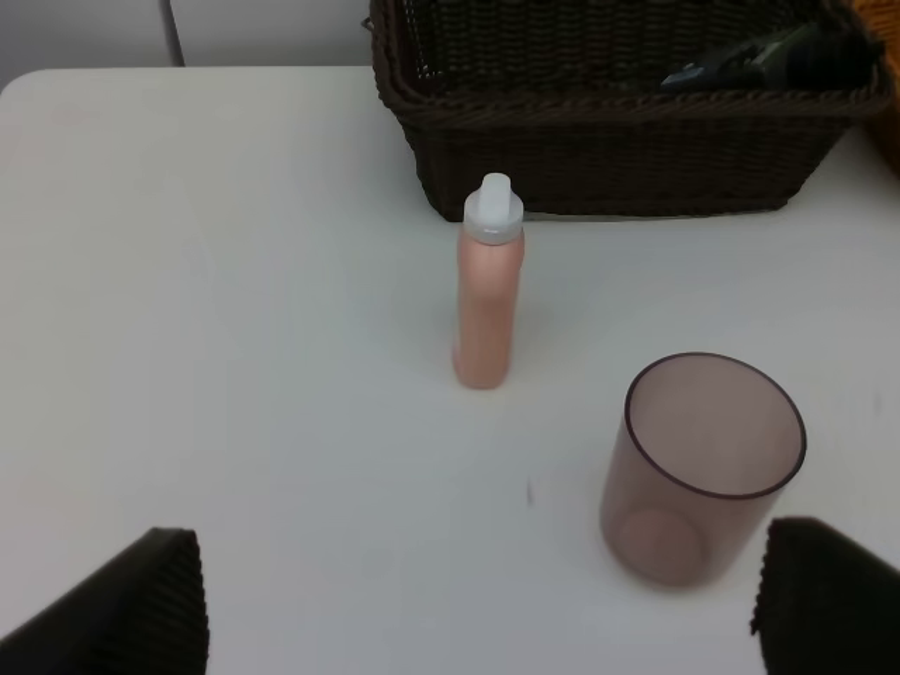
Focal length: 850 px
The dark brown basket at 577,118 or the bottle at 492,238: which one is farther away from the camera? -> The dark brown basket
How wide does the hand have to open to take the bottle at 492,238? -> 2.9 cm
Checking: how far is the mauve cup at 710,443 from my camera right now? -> 39.2 cm
